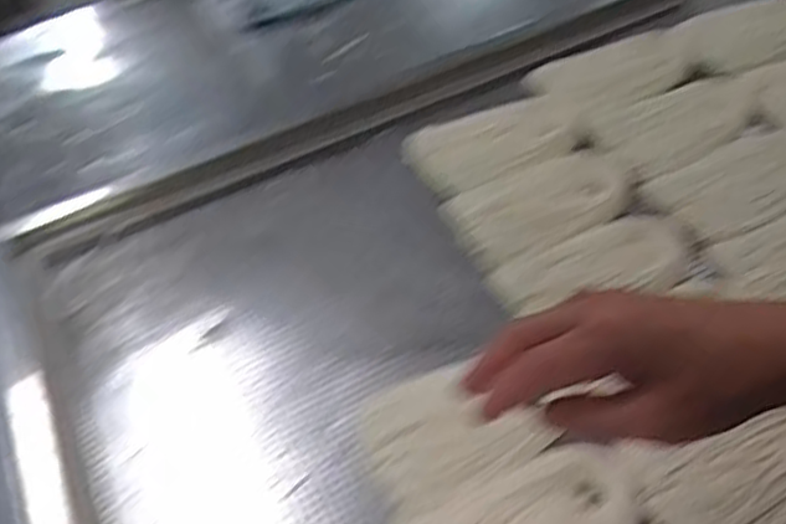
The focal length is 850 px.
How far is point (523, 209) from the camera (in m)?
0.674
